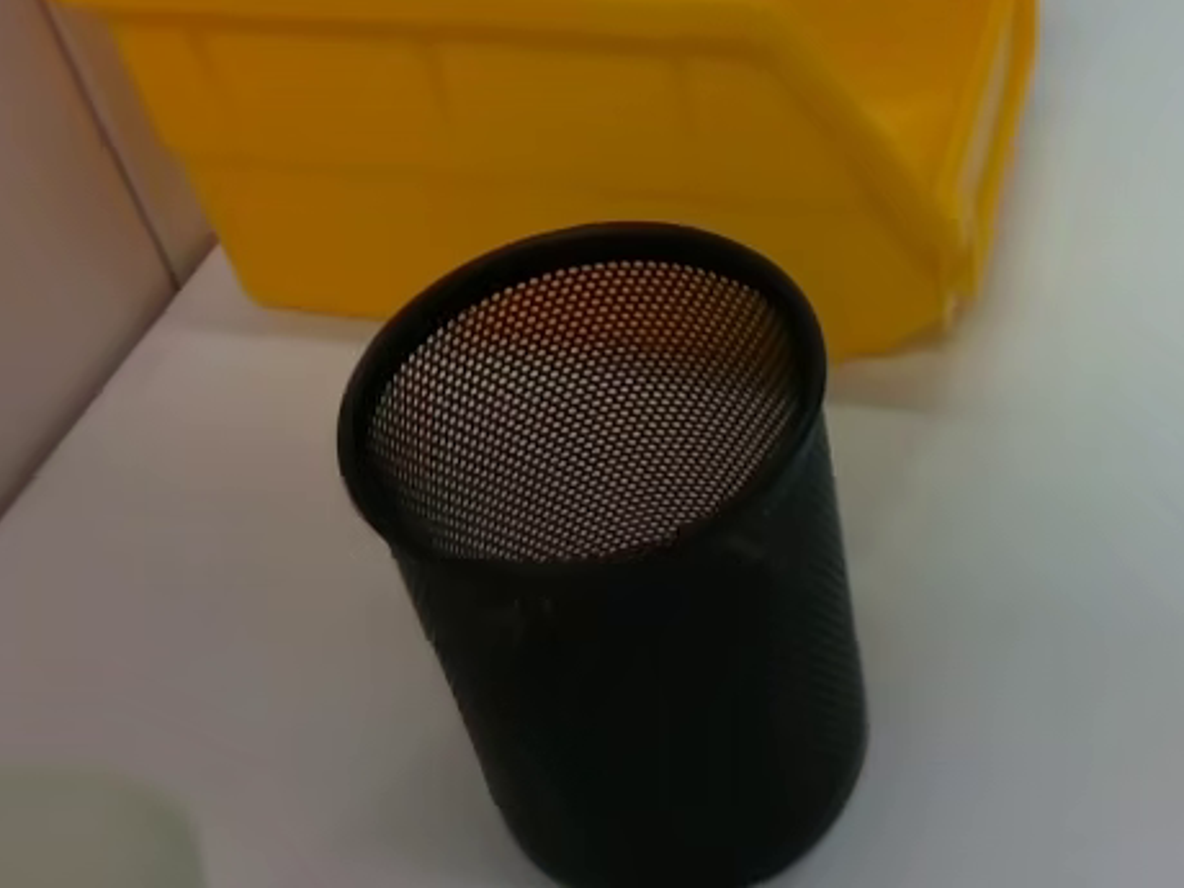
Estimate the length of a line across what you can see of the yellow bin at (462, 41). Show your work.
True size ≈ 24.2 cm
Endpoints: (119, 41), (1033, 41)
Apparent size = 1033 − 119 = 914 px
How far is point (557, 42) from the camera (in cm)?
34.4
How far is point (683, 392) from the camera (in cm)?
31.6
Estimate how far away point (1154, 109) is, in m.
0.47
